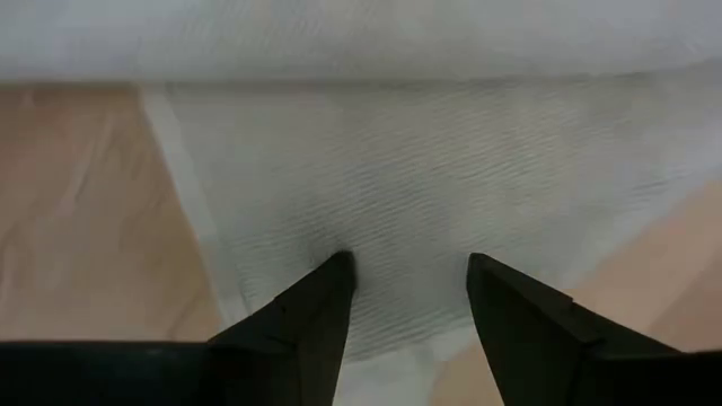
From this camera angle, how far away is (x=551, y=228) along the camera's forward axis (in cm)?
11.9

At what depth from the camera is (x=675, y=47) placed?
0.374ft

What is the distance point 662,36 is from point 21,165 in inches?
7.39

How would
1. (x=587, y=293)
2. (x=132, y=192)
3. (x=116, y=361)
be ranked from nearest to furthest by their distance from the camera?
(x=116, y=361), (x=132, y=192), (x=587, y=293)

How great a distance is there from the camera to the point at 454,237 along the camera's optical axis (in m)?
0.114

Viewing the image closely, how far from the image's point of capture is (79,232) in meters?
0.099

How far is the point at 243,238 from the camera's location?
10.4cm

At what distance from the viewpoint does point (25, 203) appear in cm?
9.6

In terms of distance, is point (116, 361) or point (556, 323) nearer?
point (116, 361)

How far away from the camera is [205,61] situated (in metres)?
0.095

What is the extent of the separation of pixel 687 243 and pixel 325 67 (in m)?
0.139

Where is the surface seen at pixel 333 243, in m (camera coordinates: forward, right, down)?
(0.108, -0.009, 0.011)

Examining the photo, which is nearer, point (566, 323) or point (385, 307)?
point (566, 323)

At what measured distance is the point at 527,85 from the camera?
0.364 ft

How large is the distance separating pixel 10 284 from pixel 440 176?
0.123 m

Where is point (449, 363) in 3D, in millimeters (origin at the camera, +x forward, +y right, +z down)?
(121, 29, 52)

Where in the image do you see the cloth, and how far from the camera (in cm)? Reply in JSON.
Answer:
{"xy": [406, 179], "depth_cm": 10.8}

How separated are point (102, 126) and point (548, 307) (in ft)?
0.376
